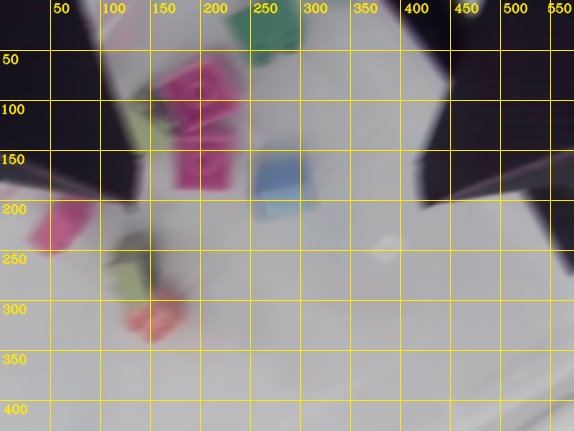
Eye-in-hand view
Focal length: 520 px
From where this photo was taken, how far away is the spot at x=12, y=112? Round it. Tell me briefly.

Estimated at 0.07 metres.

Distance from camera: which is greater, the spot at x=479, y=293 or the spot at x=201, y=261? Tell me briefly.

The spot at x=201, y=261, I'd say.

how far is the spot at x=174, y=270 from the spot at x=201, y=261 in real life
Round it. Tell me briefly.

About 0.02 metres apart.

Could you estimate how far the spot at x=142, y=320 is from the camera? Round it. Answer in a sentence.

That's 0.33 metres.

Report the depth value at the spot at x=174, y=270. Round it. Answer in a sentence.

The spot at x=174, y=270 sits about 0.34 metres away.

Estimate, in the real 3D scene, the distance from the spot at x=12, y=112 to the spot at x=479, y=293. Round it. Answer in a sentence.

I get 0.18 metres.

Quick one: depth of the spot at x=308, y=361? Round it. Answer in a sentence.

I'd say 0.24 metres.

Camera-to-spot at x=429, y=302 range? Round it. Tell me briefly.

Roughly 0.21 metres.

